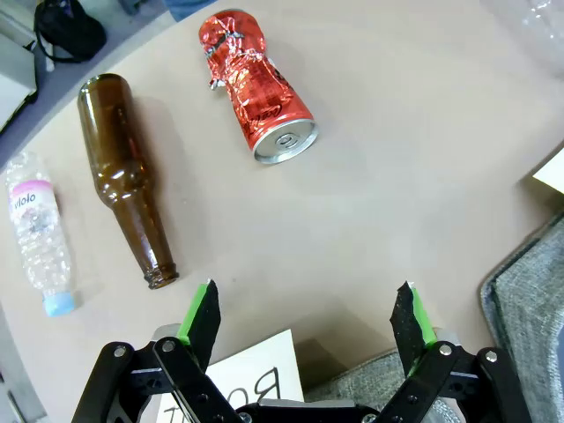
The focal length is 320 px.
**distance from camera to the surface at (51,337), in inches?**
Roughly 10.8 in.

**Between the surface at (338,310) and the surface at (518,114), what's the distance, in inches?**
The distance is about 9.3 in.

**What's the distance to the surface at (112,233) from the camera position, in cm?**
That's 26.9 cm.

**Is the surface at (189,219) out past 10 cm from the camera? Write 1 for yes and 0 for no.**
1

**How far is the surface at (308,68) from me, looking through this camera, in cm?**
Roughly 25.4 cm.

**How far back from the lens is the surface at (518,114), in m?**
It's roughly 0.221 m from the lens.

